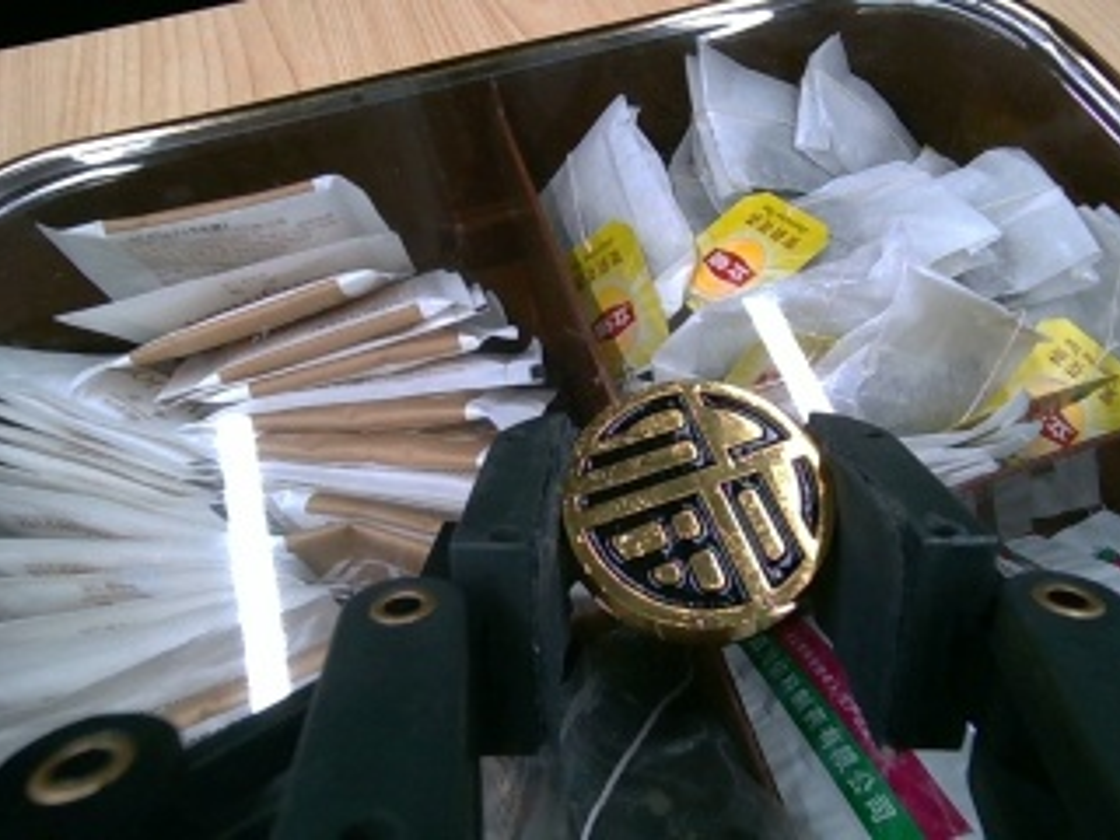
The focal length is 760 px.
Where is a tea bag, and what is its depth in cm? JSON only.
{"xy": [145, 253], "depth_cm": 16.0}
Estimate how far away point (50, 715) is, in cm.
11.0
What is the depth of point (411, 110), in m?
0.173
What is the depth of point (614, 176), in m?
0.170
